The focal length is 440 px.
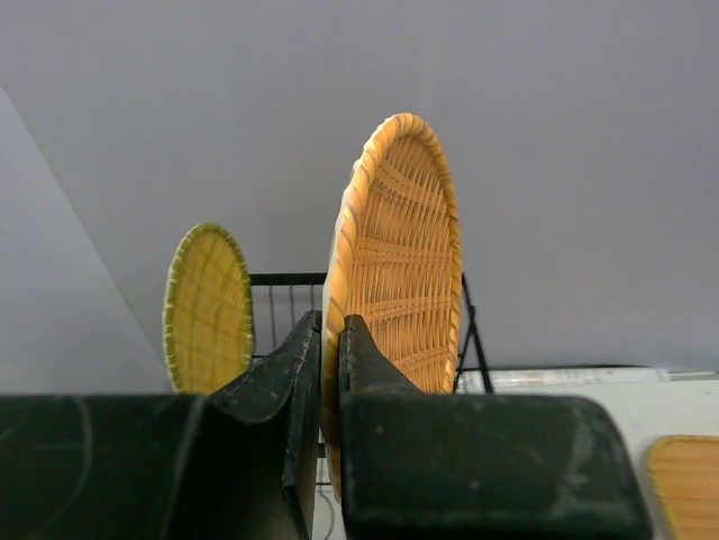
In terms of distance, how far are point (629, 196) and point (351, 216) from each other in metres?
0.461

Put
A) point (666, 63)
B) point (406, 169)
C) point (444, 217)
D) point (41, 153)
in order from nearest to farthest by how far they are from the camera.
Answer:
point (406, 169), point (444, 217), point (666, 63), point (41, 153)

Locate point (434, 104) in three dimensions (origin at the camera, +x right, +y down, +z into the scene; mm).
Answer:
(78, -160, 413)

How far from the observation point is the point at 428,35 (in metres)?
0.373

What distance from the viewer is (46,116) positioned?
0.412 m

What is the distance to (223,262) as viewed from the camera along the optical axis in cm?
43.0

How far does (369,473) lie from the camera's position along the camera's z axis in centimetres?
3.0

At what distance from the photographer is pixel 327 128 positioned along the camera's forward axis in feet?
1.407

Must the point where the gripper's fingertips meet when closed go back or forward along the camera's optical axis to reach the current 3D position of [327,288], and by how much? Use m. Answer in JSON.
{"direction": "back", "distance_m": 0.021}

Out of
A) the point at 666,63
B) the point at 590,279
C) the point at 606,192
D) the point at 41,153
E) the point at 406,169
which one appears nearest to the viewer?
the point at 406,169

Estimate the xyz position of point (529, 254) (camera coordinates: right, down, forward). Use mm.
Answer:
(218, -24, 536)

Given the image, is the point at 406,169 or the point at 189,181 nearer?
the point at 406,169

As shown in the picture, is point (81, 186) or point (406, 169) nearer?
point (406, 169)

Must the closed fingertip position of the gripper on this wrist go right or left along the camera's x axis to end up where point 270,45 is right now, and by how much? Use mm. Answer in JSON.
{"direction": "left", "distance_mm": 64}

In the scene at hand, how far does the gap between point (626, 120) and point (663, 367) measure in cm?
44.9

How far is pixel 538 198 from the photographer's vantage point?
0.480 m

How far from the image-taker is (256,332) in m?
0.623

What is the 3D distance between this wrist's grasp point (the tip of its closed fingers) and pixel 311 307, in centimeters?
44.6

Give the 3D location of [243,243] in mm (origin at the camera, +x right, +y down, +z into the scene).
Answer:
(-127, -36, 520)

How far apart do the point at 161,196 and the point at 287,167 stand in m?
0.143

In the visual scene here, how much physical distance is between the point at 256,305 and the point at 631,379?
1.868 ft

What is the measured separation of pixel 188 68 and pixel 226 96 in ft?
0.127

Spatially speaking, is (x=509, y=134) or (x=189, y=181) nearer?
(x=509, y=134)

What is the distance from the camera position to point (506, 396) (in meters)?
0.034

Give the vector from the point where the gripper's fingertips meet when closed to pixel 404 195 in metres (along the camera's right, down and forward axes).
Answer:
(0.032, -0.056, 0.068)

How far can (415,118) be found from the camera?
190 mm

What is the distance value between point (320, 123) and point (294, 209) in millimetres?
104
